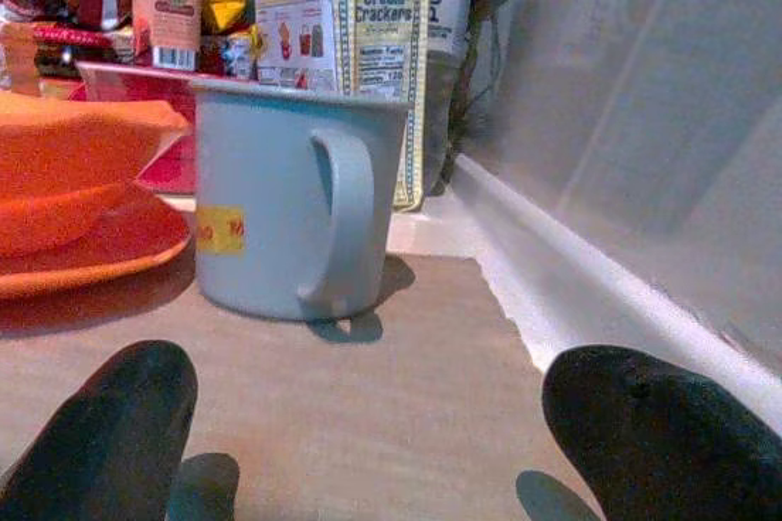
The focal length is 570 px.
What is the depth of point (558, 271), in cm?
22.7
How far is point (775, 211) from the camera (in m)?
0.12
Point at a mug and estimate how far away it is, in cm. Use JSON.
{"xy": [295, 163], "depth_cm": 17.8}
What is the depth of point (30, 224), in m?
0.20
